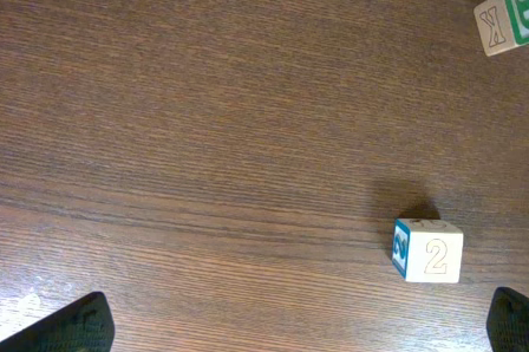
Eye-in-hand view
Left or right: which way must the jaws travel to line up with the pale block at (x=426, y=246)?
It's right for the pale block at (x=426, y=246).
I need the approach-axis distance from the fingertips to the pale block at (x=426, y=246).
Looks like 10.2 centimetres.
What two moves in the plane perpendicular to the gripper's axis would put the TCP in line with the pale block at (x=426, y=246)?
Shift 6.9 centimetres right and 5.5 centimetres down.
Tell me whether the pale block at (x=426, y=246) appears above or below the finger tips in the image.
In the image, the pale block at (x=426, y=246) is above the finger tips.
